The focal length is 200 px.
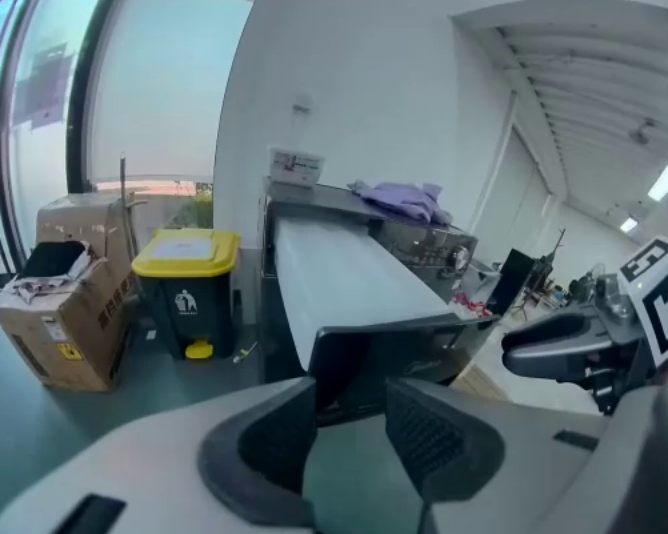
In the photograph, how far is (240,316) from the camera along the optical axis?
3.798 ft

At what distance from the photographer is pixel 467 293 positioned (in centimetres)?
163.8

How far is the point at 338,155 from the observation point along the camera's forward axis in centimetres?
106.5

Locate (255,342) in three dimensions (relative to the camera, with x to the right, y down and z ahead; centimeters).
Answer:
(-43.9, 41.5, 102.9)

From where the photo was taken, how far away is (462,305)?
1.398 m

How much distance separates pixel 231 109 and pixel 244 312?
3.462ft

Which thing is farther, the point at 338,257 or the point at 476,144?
the point at 476,144

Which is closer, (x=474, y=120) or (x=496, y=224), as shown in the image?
(x=474, y=120)

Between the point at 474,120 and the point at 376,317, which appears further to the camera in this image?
the point at 474,120

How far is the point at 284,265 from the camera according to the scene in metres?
0.266

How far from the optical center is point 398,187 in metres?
0.516

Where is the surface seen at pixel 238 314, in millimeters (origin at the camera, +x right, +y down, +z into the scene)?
(-599, 291, 1166)

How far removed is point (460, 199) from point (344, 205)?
1.804 meters

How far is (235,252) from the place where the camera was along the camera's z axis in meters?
0.793

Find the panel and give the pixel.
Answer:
[383,356]

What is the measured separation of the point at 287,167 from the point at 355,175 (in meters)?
0.760

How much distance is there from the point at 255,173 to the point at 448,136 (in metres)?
1.412

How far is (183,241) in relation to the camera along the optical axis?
71.3 centimetres
